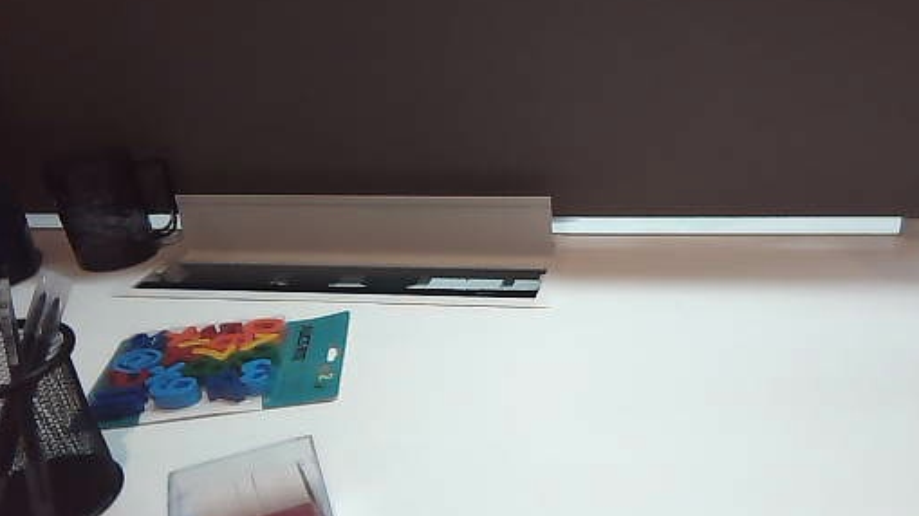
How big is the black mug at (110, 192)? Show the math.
True span ≈ 10.5 cm
Endpoints: (100, 152), (129, 264)
Apparent span = √((129 − 100)² + (264 − 152)²) = 116 px
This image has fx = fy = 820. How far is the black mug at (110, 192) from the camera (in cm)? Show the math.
Depth = focal length × true span ÷ apparent span = 820 × 10.5 ÷ 116 = 74.2 cm
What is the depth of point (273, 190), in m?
0.81
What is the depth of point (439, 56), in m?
0.71
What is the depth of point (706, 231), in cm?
77.0
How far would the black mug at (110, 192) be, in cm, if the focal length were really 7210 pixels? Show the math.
Depth = focal length × true span ÷ apparent span = 7210 × 10.5 ÷ 116 = 652.6 cm
